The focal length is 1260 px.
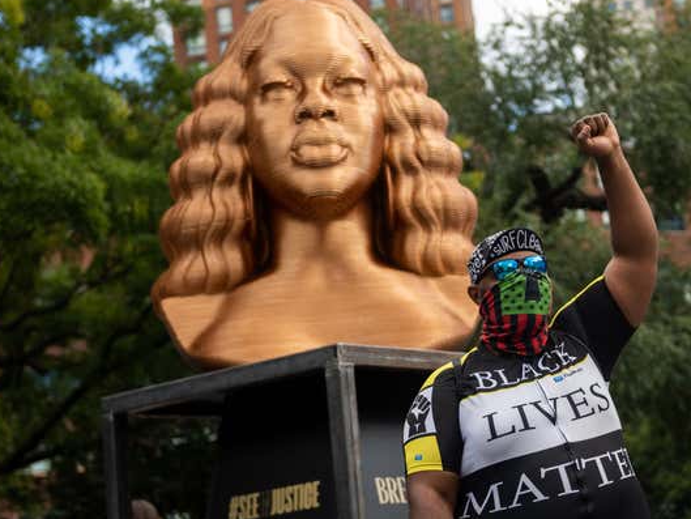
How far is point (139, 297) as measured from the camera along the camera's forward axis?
1332cm

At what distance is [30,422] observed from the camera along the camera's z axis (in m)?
16.4

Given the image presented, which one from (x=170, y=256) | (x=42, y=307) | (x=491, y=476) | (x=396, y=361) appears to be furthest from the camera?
(x=42, y=307)

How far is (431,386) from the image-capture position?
2.93 meters

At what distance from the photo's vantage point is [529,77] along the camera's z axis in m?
16.7

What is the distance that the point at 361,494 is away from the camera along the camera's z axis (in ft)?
16.3

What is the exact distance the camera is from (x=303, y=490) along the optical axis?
5524 millimetres

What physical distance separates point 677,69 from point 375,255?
11.5 meters

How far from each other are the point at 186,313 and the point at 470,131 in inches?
455

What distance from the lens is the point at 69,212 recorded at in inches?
390

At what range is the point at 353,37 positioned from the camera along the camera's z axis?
6429 millimetres

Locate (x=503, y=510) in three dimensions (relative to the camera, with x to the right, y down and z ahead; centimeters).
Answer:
(35, 55, 276)

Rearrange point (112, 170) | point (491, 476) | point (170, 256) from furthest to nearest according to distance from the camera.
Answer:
point (112, 170)
point (170, 256)
point (491, 476)

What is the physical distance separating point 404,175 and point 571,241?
963cm

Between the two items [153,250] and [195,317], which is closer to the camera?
[195,317]

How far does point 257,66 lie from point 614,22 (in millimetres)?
10691

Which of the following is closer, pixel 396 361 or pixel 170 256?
pixel 396 361

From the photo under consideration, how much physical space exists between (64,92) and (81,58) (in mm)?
3207

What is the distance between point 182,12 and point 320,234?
888 cm

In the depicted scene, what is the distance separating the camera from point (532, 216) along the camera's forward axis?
51.3 feet

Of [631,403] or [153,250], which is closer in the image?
[153,250]

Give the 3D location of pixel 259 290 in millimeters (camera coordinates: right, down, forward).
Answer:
(-420, 153, 6125)

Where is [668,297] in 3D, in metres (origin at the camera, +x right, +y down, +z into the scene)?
(4.12, 0.48, 16.18)
